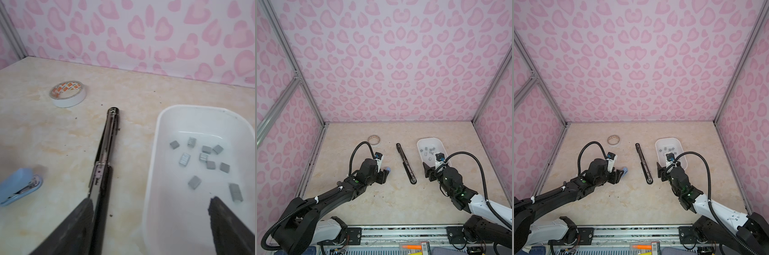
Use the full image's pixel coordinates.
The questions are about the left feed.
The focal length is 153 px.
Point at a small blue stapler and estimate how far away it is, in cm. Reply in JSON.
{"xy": [14, 187], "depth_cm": 23.6}
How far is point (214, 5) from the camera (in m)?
0.400
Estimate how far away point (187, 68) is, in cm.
52.1
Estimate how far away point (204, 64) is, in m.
0.496
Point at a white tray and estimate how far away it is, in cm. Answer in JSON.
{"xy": [152, 171], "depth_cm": 20.3}
